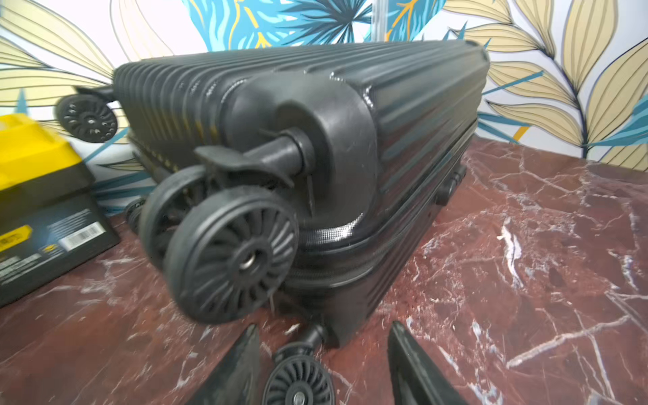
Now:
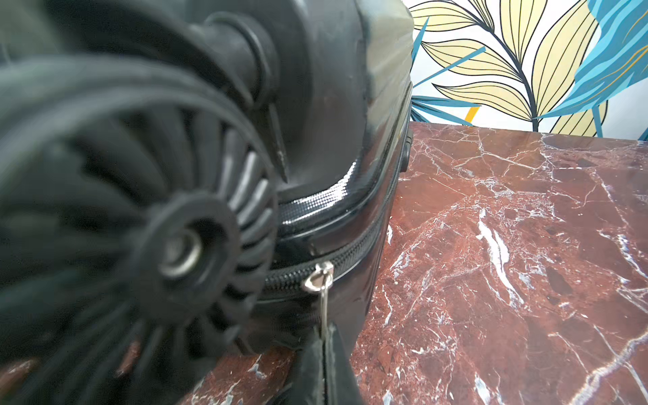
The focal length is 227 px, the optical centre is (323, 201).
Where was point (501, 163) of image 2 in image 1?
[536, 182]
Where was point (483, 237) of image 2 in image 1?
[503, 238]
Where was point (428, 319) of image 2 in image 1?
[446, 283]
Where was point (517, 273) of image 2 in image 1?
[524, 267]
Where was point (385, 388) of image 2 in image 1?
[408, 315]
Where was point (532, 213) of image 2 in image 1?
[552, 227]
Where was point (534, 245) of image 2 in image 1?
[545, 251]
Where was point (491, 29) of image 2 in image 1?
[552, 56]
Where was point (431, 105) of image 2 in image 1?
[481, 119]
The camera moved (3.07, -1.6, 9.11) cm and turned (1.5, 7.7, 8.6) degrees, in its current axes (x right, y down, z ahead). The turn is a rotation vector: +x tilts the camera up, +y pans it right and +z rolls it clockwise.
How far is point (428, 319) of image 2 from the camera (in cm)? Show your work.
Match in image 1: (446, 283)
Lens distortion: small, but non-square pixels can throw off triangulation
Depth by eye ~ 19.4 cm
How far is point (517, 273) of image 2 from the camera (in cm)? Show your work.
Match in image 1: (524, 267)
Lens distortion: small
Corrected for the turn = (524, 267) rotated by (-1.5, -7.7, -8.6) degrees = (483, 241)
Shift in x = 483 - 517 = -34 px
Pixels from centre = 483 - 323 = 160 px
Depth = (focal length * move right - pixels from centre * move ahead) / shift = (227 * 3.07 - 160 * 9.11) / (-34) = (696.89 - 1457.6) / (-34) = -760.71 / (-34) = 22.4 cm
